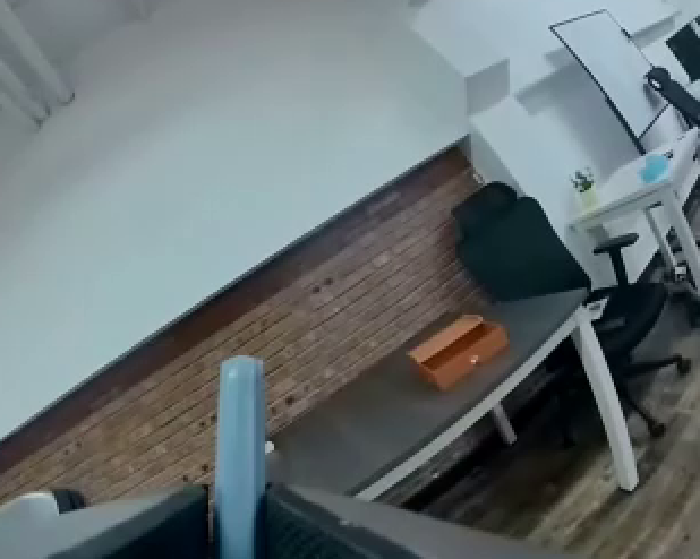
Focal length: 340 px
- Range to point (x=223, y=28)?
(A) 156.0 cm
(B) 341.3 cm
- A
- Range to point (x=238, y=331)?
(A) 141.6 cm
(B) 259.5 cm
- A
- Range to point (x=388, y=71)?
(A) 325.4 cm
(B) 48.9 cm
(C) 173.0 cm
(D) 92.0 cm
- C
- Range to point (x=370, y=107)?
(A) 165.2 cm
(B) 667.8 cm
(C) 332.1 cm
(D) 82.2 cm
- A
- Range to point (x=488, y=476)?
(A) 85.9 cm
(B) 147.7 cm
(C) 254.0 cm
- B
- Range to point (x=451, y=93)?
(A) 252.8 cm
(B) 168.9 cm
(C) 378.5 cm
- B
